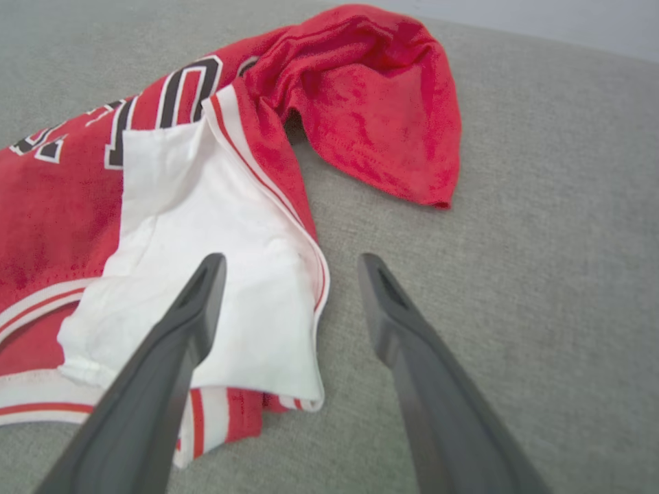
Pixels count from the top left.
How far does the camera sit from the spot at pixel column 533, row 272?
173 mm
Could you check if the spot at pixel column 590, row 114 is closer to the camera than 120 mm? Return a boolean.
false
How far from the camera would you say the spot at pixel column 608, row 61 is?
280 mm
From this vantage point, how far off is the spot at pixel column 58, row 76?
245 mm
